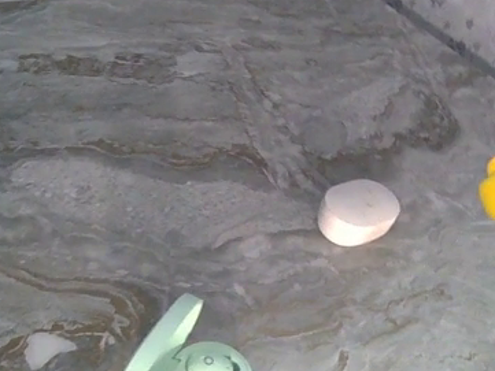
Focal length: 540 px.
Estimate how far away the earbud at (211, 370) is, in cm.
24.7
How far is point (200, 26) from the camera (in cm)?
50.7
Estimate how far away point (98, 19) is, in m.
0.46
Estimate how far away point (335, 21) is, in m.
0.61
